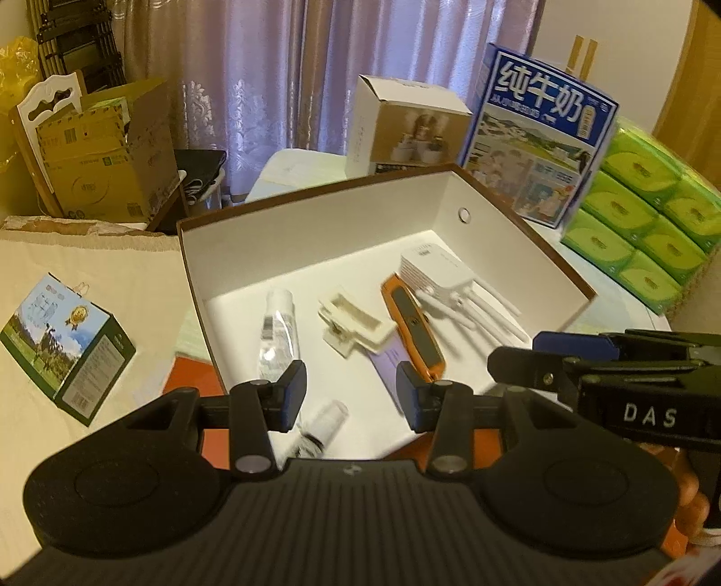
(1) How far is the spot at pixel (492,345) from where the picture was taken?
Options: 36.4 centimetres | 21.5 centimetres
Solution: 36.4 centimetres
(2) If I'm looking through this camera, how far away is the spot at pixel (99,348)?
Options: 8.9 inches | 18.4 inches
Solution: 18.4 inches
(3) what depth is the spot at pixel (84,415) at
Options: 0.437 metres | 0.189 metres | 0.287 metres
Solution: 0.437 metres
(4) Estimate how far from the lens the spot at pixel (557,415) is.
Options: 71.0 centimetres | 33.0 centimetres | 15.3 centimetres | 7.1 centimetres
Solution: 7.1 centimetres
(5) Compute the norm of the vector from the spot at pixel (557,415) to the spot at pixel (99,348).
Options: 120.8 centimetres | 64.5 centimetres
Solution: 64.5 centimetres
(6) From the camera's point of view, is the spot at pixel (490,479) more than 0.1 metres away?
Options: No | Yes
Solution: No
